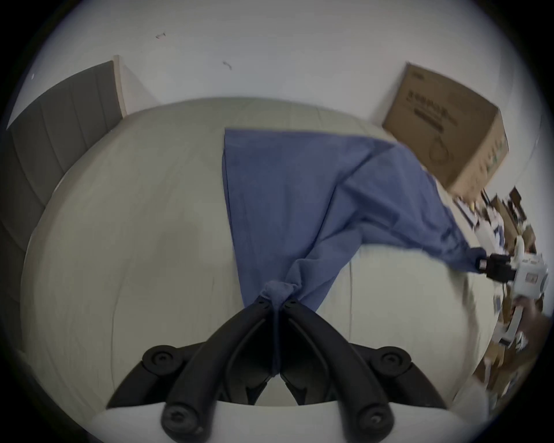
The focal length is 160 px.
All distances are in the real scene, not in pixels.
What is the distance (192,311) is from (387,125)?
46.45 inches

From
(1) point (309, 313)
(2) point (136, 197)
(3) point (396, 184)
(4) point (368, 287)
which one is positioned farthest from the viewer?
(3) point (396, 184)

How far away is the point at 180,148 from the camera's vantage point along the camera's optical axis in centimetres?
26.5

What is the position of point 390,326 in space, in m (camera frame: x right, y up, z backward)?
(0.127, -0.118, -0.130)

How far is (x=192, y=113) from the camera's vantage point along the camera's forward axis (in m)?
0.40

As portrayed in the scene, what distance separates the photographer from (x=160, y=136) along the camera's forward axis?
29.5 cm

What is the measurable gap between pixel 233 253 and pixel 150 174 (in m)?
0.21

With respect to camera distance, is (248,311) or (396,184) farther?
(396,184)

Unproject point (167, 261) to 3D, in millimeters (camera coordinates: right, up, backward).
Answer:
(-114, -41, -144)

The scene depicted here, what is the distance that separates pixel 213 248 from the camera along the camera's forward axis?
0.530ft

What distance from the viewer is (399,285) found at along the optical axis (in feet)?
0.53

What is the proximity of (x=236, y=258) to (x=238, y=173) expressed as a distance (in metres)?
0.13

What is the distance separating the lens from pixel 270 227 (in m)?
0.18

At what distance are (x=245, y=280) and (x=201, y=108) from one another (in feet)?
1.88

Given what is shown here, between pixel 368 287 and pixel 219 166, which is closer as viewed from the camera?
pixel 368 287

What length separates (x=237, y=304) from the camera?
13.3cm

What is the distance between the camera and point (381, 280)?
163 millimetres

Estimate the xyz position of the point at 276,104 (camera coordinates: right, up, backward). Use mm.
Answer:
(-2, 446, -519)

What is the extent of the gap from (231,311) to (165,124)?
50.4cm

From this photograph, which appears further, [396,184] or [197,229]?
[396,184]

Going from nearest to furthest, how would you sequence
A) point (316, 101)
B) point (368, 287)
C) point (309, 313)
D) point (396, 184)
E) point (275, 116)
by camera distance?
point (309, 313) → point (368, 287) → point (396, 184) → point (275, 116) → point (316, 101)

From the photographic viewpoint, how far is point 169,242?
156 millimetres

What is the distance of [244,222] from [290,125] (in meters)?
0.34
